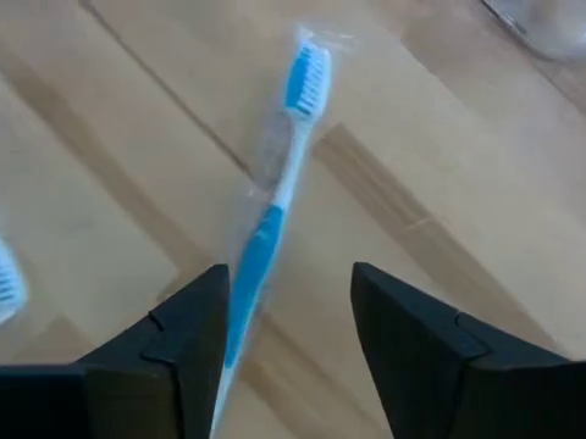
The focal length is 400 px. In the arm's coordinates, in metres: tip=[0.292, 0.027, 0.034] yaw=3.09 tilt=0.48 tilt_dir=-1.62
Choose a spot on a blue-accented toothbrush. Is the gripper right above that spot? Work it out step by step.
Blue-accented toothbrush: pixel (308, 87)
Going straight down, the gripper lands at: (289, 278)
Gap right in the picture ≈ 0.007 m
Gap up in the picture ≈ 0.071 m
Picture right, in the arm's axes = (cos(yaw), sin(yaw)) = (cos(3.09), sin(3.09)) = (-0.999, 0.052)
Picture up, in the arm's axes = (-sin(yaw), cos(yaw)) = (-0.052, -0.999)
Move = gap right × picture right + gap up × picture up = 0.007 × (-0.999, 0.052) + 0.071 × (-0.052, -0.999) = (-0.011, -0.071) m
New position = tip + move = (0.292, 0.027) + (-0.011, -0.071) = (0.281, -0.044) m
Distance to move = √((-0.011)² + (-0.071)²) = 0.072 m
Lined up (within 0.02 m)? 0.072 ≥ 0.02, so no
